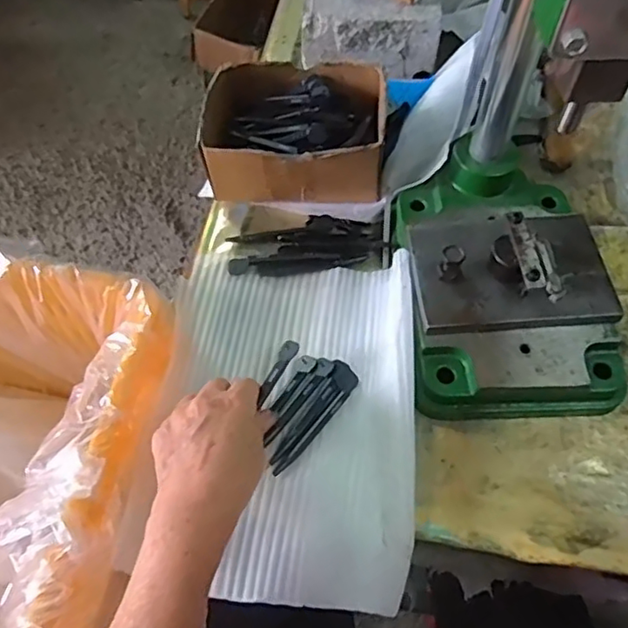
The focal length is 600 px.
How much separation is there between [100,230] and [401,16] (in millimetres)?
835

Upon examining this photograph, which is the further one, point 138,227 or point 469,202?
point 138,227

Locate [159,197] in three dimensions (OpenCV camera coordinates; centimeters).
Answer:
(-32.9, -24.7, 128.7)

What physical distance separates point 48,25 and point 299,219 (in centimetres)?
137.6

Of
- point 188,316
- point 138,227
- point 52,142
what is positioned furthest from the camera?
point 52,142

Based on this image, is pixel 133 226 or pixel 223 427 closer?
pixel 223 427

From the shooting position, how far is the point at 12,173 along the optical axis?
1315 mm

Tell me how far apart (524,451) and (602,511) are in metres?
0.064

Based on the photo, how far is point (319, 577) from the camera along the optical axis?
384 mm

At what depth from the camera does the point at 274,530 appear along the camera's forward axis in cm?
41.0

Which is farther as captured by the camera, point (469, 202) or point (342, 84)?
point (342, 84)

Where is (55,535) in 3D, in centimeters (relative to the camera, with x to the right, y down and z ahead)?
(-16.2, 13.8, 37.6)

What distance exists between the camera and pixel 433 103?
1.820 ft

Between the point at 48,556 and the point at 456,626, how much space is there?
1.059 feet

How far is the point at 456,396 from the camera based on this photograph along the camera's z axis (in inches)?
17.65

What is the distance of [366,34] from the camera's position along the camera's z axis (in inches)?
24.26

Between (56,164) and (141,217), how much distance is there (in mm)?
257

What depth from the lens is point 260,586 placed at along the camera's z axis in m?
0.387

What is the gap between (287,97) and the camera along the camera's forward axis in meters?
0.581

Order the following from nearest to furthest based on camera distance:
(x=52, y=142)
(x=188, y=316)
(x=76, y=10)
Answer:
(x=188, y=316), (x=52, y=142), (x=76, y=10)

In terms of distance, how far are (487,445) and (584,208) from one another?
269 mm

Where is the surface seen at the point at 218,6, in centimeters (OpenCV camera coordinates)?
(-21.3, -68.4, 134.8)

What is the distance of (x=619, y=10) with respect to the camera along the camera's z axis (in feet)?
0.919
